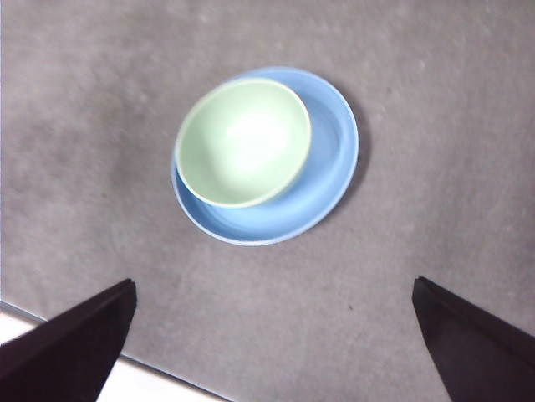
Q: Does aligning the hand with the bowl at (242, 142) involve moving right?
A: No
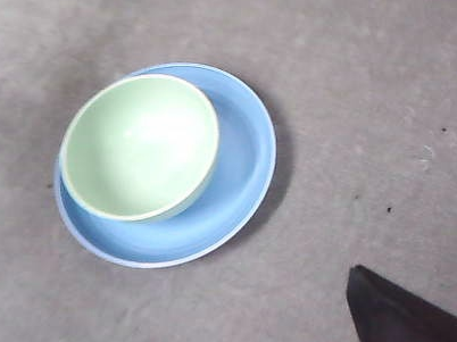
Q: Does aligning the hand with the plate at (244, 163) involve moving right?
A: Yes
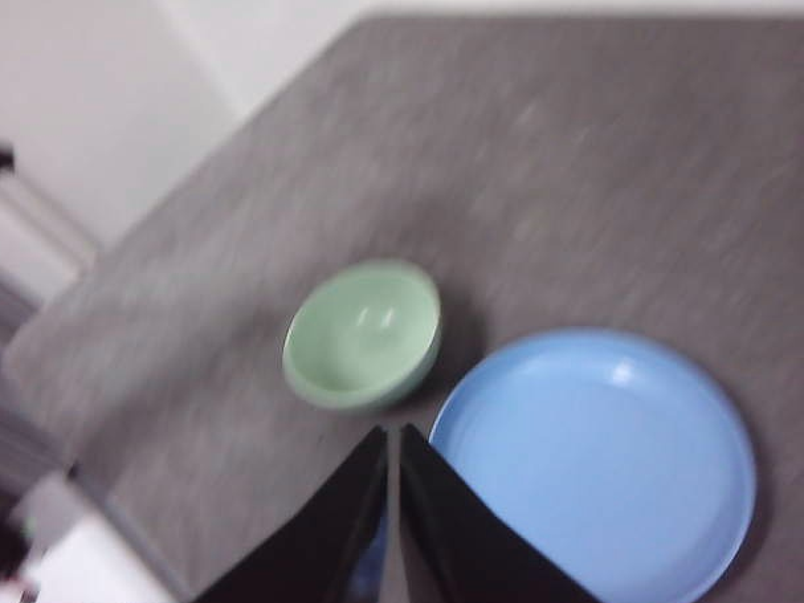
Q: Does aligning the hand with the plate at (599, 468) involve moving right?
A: Yes
